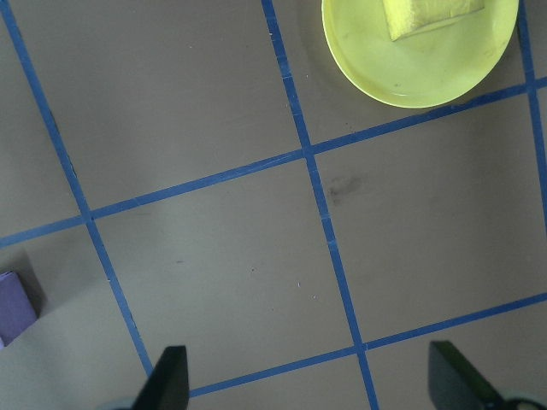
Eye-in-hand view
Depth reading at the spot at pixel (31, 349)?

Approx. 0.454 metres

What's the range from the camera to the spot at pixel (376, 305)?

Approx. 0.453 metres

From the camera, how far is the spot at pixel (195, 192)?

Approx. 0.419 metres

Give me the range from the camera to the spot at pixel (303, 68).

Approx. 0.394 metres

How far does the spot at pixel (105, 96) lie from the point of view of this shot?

Approx. 0.395 metres

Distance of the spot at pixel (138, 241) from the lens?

Approx. 0.429 metres

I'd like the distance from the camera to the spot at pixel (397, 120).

Approx. 0.408 metres

